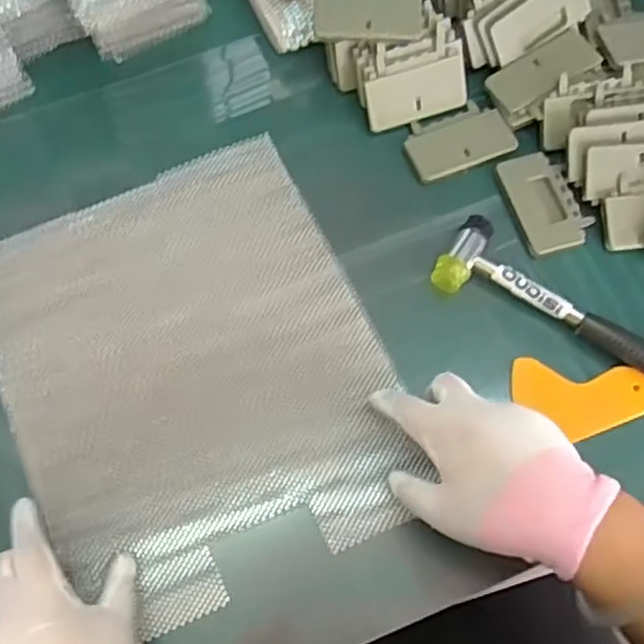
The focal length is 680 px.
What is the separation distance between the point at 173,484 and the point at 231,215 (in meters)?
0.222

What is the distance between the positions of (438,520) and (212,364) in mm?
203

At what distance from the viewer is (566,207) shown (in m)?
0.573

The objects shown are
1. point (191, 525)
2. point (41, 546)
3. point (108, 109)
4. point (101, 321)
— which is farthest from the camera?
point (108, 109)

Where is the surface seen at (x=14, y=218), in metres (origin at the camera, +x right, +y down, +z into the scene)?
(-0.299, -0.100, 0.648)

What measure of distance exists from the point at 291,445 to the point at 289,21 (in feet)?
1.198

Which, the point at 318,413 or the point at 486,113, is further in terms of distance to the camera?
the point at 486,113

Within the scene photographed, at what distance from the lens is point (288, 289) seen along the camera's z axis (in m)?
0.540

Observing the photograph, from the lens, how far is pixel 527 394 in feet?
1.698

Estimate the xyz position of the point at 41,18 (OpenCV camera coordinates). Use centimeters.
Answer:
(-24.5, -26.3, 59.8)

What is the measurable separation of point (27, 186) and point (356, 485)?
428 millimetres

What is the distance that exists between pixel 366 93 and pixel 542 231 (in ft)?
0.591

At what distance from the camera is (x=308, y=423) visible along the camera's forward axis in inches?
19.77

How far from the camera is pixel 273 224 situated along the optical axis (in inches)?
21.96

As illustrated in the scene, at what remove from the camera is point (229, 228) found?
0.555 m

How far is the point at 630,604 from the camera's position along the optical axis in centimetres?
37.2

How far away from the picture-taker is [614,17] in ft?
2.098

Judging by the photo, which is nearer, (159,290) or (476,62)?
(159,290)

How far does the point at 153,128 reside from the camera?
0.690 meters

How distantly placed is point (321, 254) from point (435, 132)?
147 mm

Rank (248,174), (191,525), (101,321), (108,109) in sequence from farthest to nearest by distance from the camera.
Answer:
(108,109) > (248,174) > (101,321) > (191,525)

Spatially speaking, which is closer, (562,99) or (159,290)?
(159,290)

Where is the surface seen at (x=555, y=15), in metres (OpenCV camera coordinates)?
(0.188, -0.248, 0.602)
